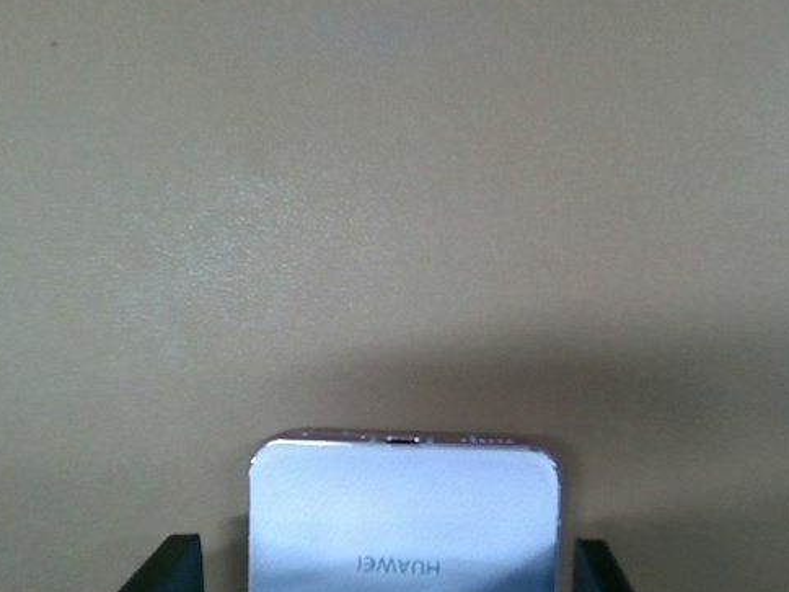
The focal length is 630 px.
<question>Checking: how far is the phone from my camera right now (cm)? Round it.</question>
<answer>approx. 15 centimetres</answer>
